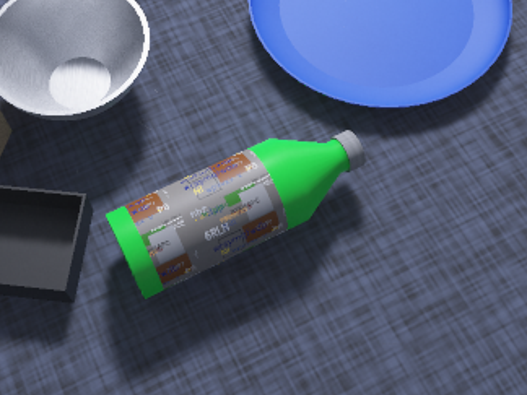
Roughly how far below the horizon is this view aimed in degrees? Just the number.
66

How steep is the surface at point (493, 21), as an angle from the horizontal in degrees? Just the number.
23

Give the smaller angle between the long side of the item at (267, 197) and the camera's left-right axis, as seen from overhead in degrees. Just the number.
28

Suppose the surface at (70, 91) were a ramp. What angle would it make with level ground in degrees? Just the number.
0

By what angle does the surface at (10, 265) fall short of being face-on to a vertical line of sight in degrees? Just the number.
0

